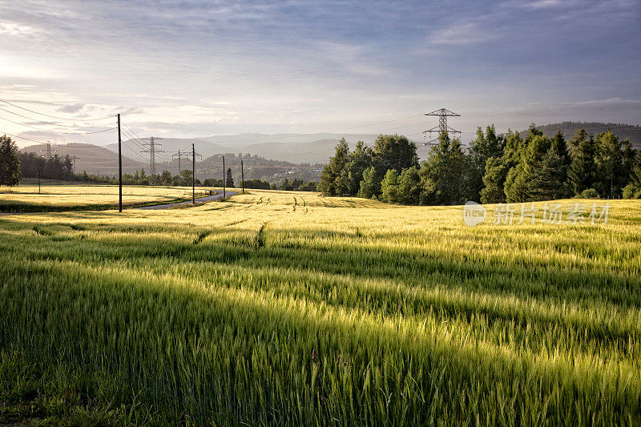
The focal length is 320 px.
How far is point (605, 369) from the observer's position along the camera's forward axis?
6.65ft

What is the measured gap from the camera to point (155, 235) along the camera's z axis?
43.3 feet

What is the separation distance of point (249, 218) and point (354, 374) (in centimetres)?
2841

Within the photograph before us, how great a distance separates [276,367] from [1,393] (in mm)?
1690

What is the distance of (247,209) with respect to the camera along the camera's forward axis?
163 ft

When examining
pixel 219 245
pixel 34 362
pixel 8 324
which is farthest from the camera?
pixel 219 245

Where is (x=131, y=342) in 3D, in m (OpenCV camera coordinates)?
(-1.57, 1.07, 2.64)

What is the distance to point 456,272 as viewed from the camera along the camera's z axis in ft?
23.4

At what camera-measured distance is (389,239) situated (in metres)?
11.9

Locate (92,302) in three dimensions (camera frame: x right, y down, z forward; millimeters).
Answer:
(-2540, 991, 3564)

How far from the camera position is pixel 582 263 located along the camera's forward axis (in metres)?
7.52

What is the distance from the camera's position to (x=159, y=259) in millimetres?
8141

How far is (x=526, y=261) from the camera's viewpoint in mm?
8039

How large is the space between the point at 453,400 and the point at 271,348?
1238 mm

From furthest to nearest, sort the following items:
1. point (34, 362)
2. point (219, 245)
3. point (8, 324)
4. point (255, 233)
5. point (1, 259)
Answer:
point (255, 233) > point (219, 245) > point (1, 259) > point (8, 324) > point (34, 362)

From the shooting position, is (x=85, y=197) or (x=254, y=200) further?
(x=254, y=200)

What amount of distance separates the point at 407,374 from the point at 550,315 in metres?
2.53

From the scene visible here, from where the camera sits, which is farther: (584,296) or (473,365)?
(584,296)

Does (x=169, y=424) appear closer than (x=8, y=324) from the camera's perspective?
Yes

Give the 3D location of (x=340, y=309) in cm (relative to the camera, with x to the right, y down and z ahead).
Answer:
(21, 104, 347)

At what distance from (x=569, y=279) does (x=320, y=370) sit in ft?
20.7

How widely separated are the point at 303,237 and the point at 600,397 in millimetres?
11043

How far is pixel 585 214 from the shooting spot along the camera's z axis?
2283cm
